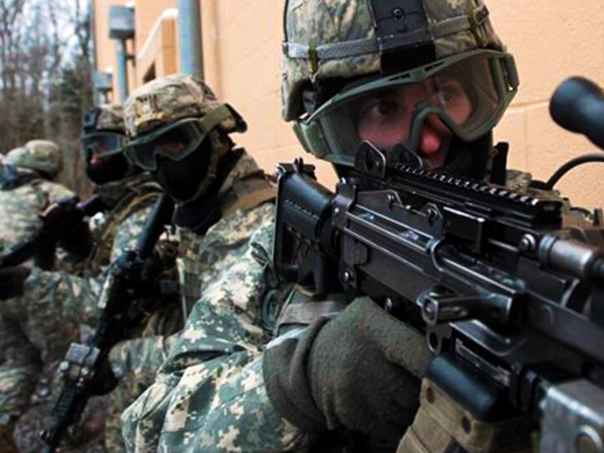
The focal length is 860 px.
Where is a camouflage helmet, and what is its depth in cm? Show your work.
Pixel: (174, 105)
Edges: (124, 104), (242, 119)
Size in the image = sqrt((242 - 124)^2 + (119 - 104)^2) = 119 px
Actual size ≈ 24.6 cm
Depth = focal length * actual size / size in the image = 860 * 24.6 / 119 = 177.8 cm
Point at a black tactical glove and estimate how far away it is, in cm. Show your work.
Pixel: (350, 372)
Edges: (266, 383), (429, 361)
Size in the image = sqrt((429 - 266)^2 + (383 - 361)^2) = 164 px
Actual size ≈ 17.1 cm
Depth = focal length * actual size / size in the image = 860 * 17.1 / 164 = 89.7 cm
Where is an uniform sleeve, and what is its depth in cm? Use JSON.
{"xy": [213, 418], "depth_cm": 99.4}
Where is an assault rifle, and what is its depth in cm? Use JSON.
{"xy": [94, 356], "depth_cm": 186.4}
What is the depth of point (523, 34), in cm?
130.4
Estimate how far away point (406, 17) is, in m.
1.030
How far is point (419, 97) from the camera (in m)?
1.038
